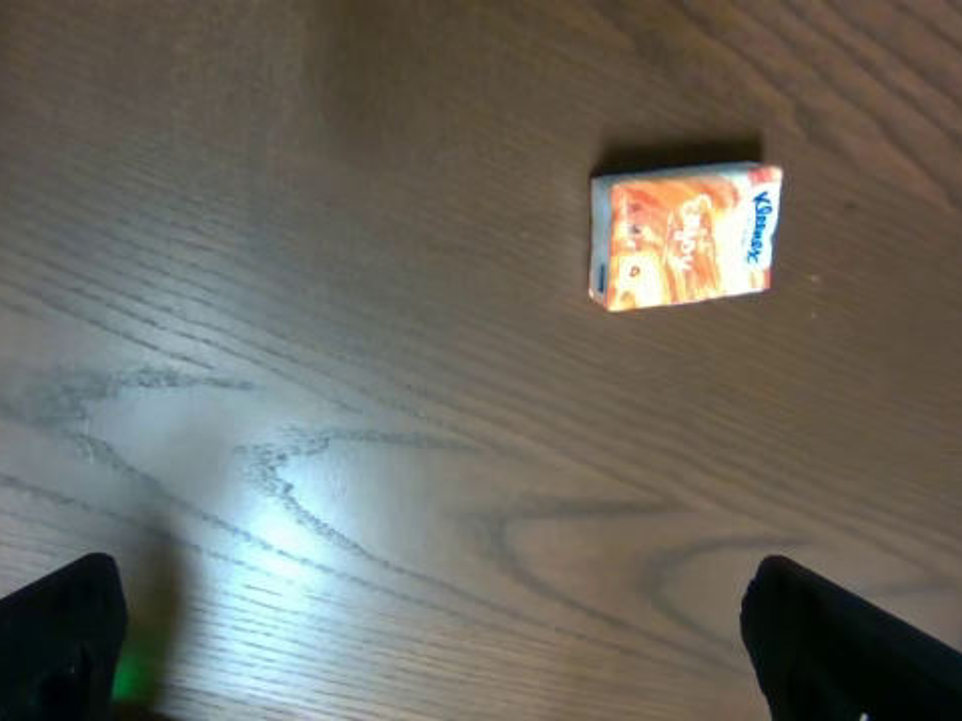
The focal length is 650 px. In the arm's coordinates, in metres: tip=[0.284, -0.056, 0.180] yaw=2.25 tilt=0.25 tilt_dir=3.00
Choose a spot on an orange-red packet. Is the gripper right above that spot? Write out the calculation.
Orange-red packet: pixel (682, 221)
Spot straight below the gripper: (345, 316)
Offset right in the picture ≈ 0.132 m
Offset up in the picture ≈ 0.043 m
Picture right, in the arm's axes = (cos(yaw), sin(yaw)) = (cos(2.25), sin(2.25)) = (-0.628, 0.778)
Picture up, in the arm's axes = (-sin(yaw), cos(yaw)) = (-0.778, -0.628)
Move = offset right × picture right + offset up × picture up = 0.132 × (-0.628, 0.778) + 0.043 × (-0.778, -0.628) = (-0.116, 0.076) m
New position = tip + move = (0.284, -0.056) + (-0.116, 0.076) = (0.168, 0.020) m
Length of the move = √((-0.116)² + 0.076²) = 0.139 m
Lined up (within 0.02 m)? 0.139 ≥ 0.02, so no
